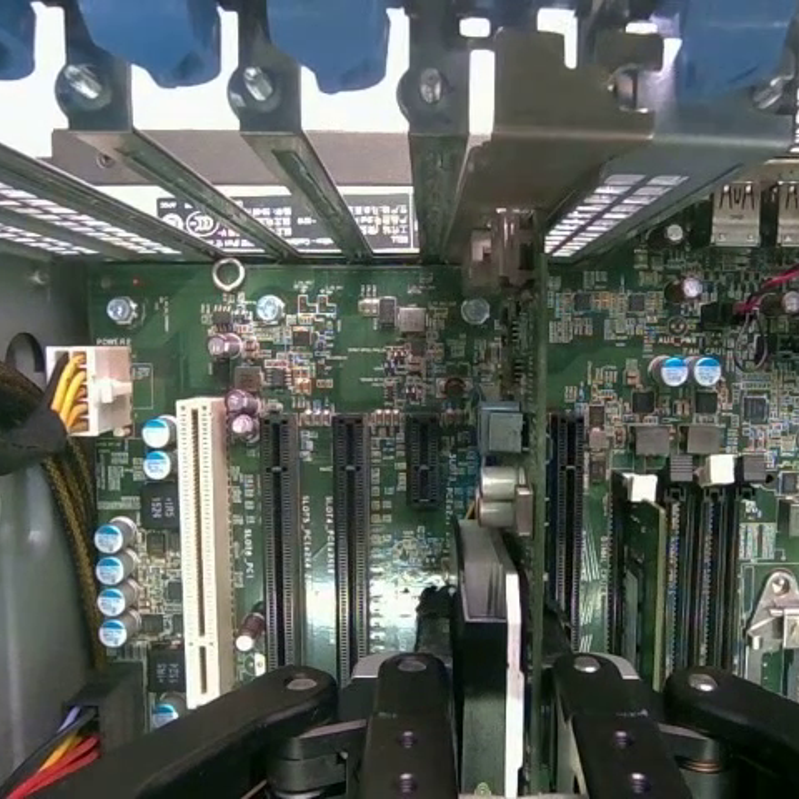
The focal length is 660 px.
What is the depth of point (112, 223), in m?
0.135
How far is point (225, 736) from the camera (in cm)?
8.2
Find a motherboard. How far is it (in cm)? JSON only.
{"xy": [337, 335], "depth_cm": 18.8}
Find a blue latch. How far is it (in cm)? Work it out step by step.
Position in the image: (172, 34)
Opposite edges: (97, 44), (218, 44)
Size in pixels = 218 - 97 = 121 px
Actual size ≈ 1.2 cm
Depth = focal length × actual size / size in pixels = 660 × 1.2 / 121 = 6.5 cm
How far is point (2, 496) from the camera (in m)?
0.159
